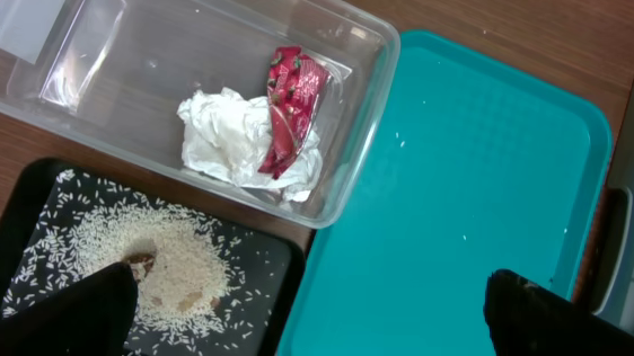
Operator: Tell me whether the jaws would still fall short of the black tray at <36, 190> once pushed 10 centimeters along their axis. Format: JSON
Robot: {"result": true}
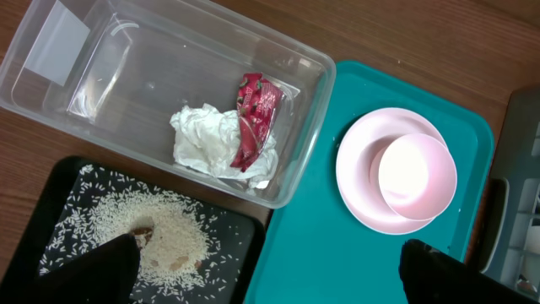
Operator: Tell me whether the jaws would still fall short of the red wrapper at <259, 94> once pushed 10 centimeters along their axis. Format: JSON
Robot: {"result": true}
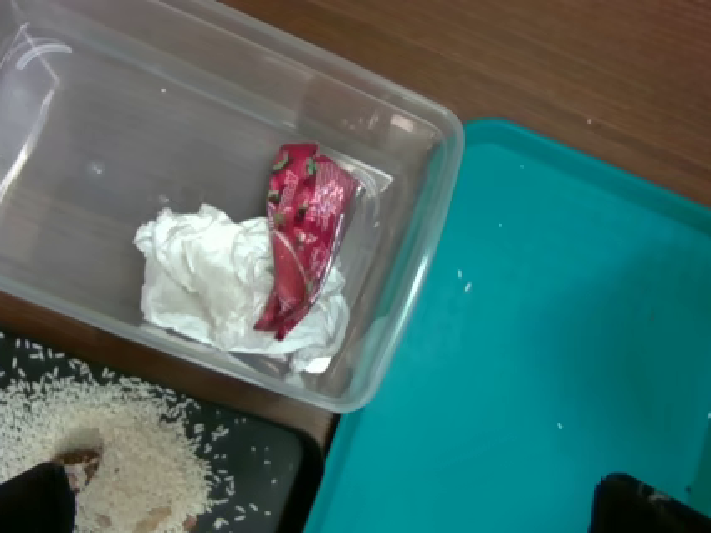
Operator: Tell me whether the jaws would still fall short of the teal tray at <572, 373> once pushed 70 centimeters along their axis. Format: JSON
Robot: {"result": false}
